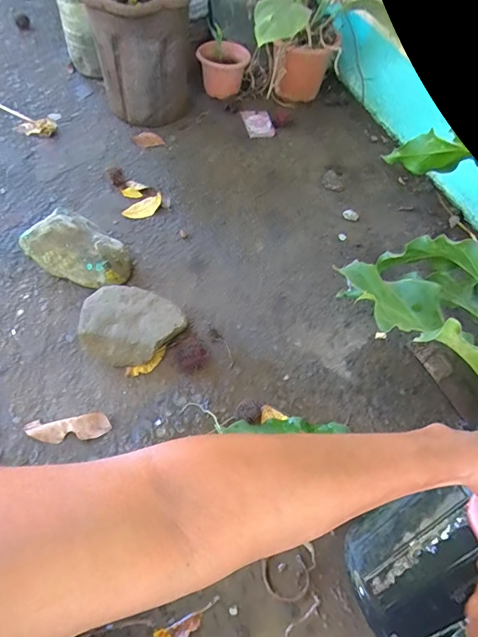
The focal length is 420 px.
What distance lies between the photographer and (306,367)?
742mm

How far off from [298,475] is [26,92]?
129.1 centimetres

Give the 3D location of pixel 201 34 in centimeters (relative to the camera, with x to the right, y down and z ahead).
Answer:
(-10.3, -78.8, 116.3)

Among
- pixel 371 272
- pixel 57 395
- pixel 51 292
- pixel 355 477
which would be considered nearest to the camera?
pixel 355 477

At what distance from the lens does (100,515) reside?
0.18 meters

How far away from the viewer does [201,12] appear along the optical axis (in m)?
1.13

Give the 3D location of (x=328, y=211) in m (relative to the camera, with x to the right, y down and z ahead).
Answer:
(0.203, -0.243, 0.951)

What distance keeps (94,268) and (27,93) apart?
70.8cm

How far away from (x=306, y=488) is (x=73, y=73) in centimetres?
131.9

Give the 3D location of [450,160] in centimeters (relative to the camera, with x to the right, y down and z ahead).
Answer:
(39.8, -29.7, 78.9)

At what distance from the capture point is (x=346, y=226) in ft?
3.08

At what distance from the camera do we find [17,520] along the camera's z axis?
161 mm

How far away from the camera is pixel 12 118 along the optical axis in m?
1.03

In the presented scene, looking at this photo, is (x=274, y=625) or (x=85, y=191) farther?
(x=85, y=191)

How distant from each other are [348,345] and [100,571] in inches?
25.80

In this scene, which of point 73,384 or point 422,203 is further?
point 422,203

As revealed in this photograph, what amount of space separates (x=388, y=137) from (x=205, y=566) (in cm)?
117.7

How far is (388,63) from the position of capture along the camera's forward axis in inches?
42.09

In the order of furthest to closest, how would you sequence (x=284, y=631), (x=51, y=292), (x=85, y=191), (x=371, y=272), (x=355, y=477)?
1. (x=85, y=191)
2. (x=51, y=292)
3. (x=284, y=631)
4. (x=371, y=272)
5. (x=355, y=477)

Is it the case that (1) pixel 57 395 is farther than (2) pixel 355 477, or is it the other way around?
(1) pixel 57 395

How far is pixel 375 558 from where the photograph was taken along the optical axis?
0.47 meters

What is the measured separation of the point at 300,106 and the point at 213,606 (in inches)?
45.00

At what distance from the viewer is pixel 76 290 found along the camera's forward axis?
0.79 m
